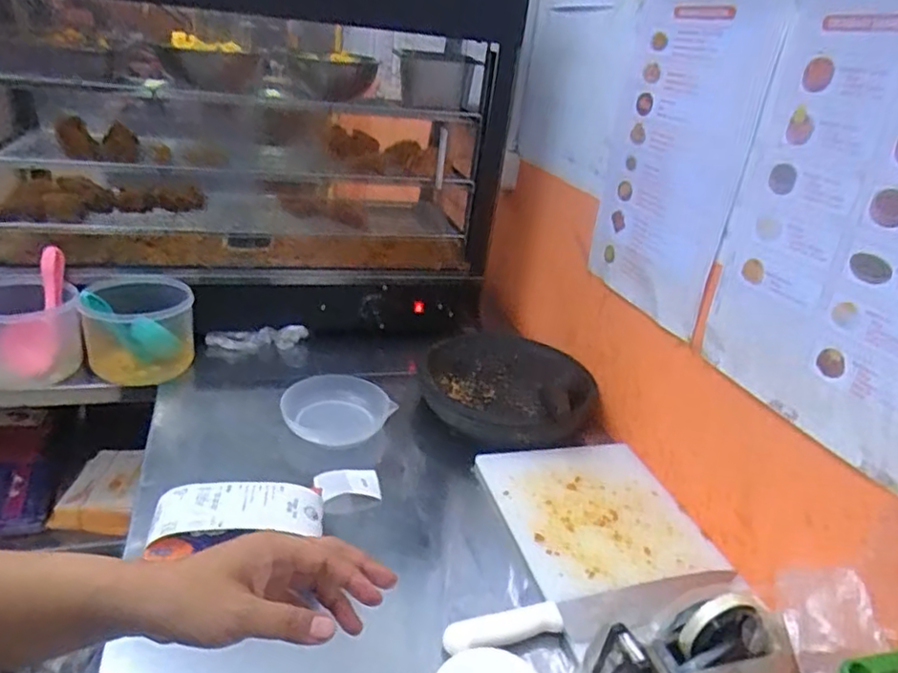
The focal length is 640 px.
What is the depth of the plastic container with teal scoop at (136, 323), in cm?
107.5
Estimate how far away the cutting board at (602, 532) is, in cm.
85.6
